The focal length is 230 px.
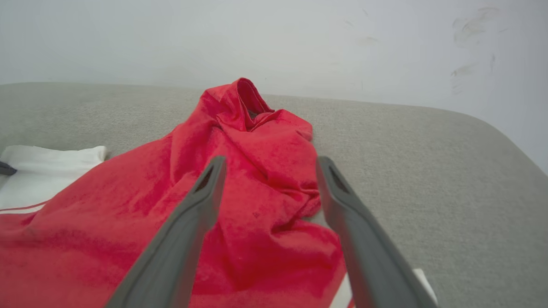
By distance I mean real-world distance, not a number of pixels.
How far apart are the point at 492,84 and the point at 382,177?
479 mm

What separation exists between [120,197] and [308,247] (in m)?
0.173

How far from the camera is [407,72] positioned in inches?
19.95

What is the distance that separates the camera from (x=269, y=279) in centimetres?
15.6

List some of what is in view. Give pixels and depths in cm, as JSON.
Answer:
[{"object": "pale wall", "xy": [250, 32], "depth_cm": 50.4}]

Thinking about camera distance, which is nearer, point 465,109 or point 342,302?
point 342,302

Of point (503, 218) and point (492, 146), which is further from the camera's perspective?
point (492, 146)

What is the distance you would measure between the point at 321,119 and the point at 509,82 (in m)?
0.487

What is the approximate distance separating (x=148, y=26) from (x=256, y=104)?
0.442 meters

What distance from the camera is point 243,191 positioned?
0.595 ft

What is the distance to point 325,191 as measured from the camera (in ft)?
0.303

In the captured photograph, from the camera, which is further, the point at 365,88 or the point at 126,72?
the point at 126,72

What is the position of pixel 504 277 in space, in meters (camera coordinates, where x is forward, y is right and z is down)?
(0.175, 0.187, 0.100)

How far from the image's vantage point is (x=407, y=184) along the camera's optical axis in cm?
24.5

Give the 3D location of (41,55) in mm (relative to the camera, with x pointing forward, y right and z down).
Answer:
(615, -701, -298)

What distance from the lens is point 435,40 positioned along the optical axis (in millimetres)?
457

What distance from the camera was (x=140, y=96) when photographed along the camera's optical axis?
1.286 feet

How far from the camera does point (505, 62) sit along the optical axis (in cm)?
45.9
